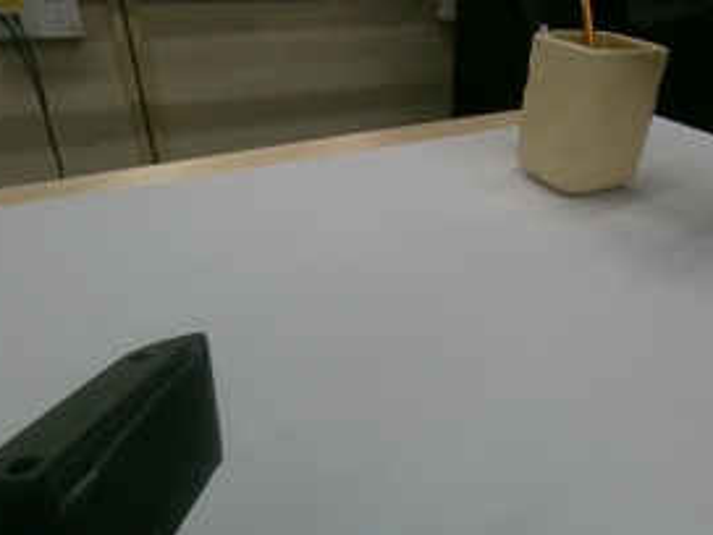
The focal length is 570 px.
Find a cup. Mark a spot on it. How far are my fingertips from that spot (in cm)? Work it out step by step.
Where the fingertips would meet: pixel (481, 352), depth ≈ 11.4 cm
Cup: pixel (585, 111), depth ≈ 41.8 cm
Ahead = object depth - fingertip depth = 41.8 - 11.4 = 30.4 cm
Right of the fingertips ≈ 10.3 cm
Down from the fingertips ≈ -15.8 cm
Total distance = sqrt(ahead^2 + right^2 + down^2) = sqrt(30.4^2 + 10.3^2 + (-15.8)^2) = 35.8 cm
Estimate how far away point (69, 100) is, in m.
1.28
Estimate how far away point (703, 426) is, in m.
0.25
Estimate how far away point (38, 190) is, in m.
0.45
